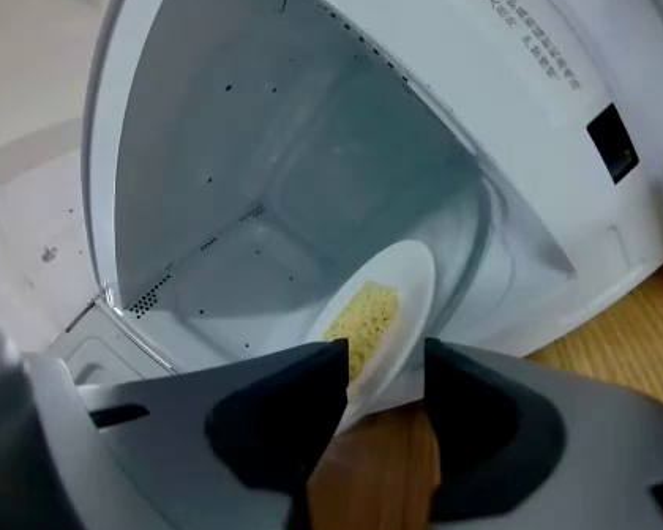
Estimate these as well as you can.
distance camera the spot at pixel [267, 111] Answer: 217 millimetres.
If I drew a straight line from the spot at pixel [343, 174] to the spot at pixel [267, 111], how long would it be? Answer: Looks like 137 millimetres.
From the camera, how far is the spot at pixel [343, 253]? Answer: It's about 388 millimetres away.
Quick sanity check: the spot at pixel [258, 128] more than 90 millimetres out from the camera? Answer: Yes
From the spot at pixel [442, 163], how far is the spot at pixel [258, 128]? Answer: 226 millimetres
